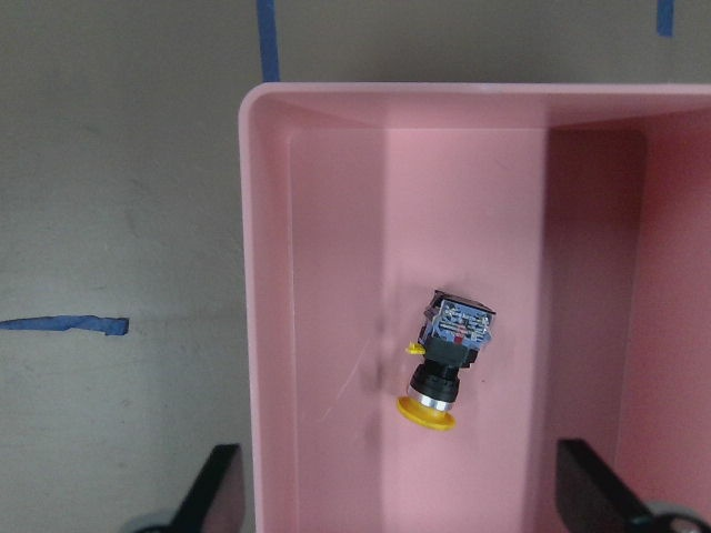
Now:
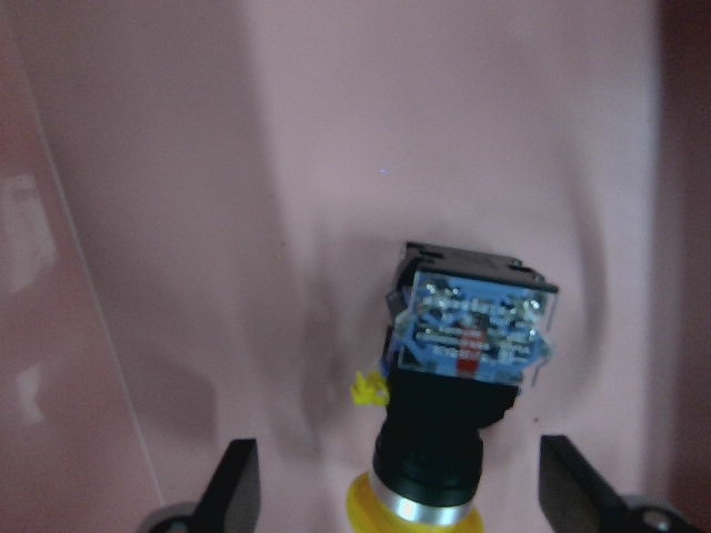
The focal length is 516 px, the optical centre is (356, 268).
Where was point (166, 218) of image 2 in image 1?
[335, 266]
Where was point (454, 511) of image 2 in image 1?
[445, 404]
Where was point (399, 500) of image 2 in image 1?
[422, 396]
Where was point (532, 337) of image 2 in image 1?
[484, 331]
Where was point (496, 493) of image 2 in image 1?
[460, 418]
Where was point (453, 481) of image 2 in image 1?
[447, 389]
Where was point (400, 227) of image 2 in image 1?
[434, 283]
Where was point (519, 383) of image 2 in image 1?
[478, 350]
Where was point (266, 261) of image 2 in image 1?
[373, 290]
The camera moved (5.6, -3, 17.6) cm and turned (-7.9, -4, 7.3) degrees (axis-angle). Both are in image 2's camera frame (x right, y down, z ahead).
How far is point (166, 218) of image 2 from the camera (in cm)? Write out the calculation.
Same point in image 1: (335, 266)
Lens distortion: small
Without the rotation = (335, 266) rotated by (7.9, 4, -7.3) degrees = (366, 195)
Shift in x = 366 - 166 = 200 px
Pixels from centre = 366 - 356 = 10 px
Depth = (focal length * move right - pixels from centre * move ahead) / shift = (516 * 5.6 - 10 * 17.6) / 200 = (2889.6 - 176) / 200 = 2713.6 / 200 = 13.6 cm
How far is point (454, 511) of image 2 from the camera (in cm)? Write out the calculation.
Same point in image 1: (445, 404)
Lens distortion: small
Without the rotation = (445, 404) rotated by (7.9, 4, -7.3) degrees = (492, 317)
Shift in y = 317 - 511 = -194 px
Pixels from centre = 317 - 268 = 49 px
Depth = (focal length * move down - pixels from centre * move ahead) / shift = (516 * (-3) - 49 * 17.6) / (-194) = (-1548 - 862.4) / (-194) = -2410.4 / (-194) = 12.4 cm
